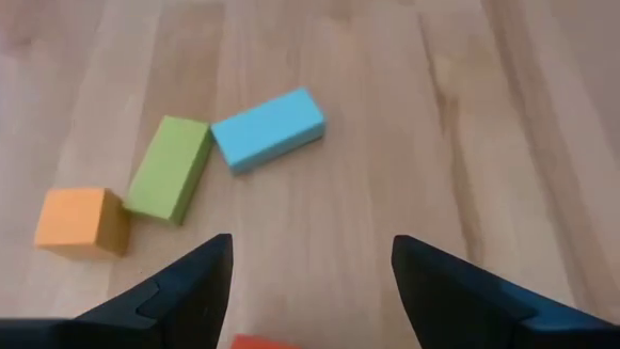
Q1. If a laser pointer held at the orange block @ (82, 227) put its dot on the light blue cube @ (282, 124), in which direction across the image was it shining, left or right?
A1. right

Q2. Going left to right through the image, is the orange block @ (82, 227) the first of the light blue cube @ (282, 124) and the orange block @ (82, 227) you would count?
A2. yes

